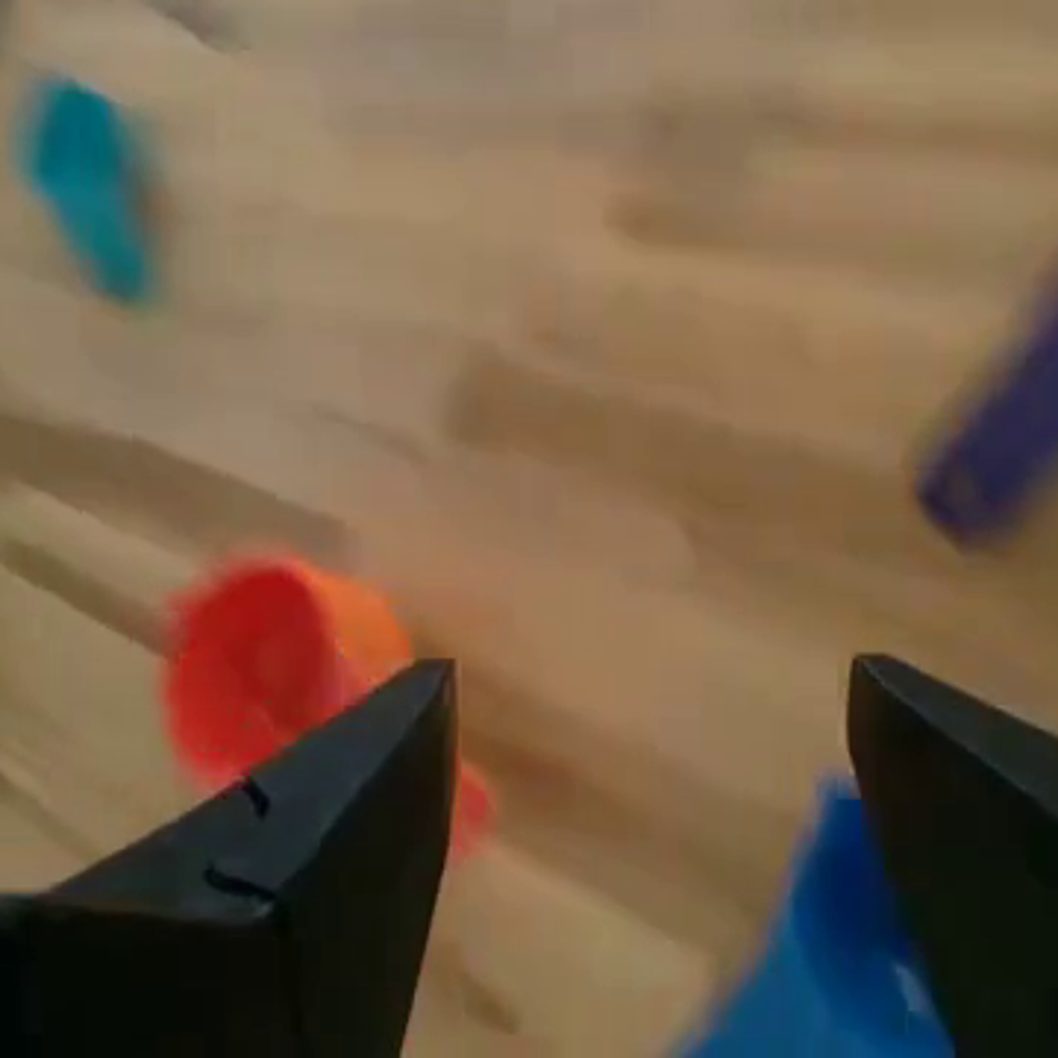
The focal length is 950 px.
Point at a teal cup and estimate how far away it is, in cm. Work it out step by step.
Location: (89, 177)
Edge pixels: (38, 83), (158, 282)
Size in pixels = √((158 - 38)² + (282 - 83)²) = 232 px
Actual size ≈ 12.5 cm
Depth = focal length × actual size / size in pixels = 950 × 12.5 / 232 = 51.2 cm
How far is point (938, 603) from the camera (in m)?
0.284
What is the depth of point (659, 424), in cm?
33.8
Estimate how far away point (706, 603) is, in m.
0.317
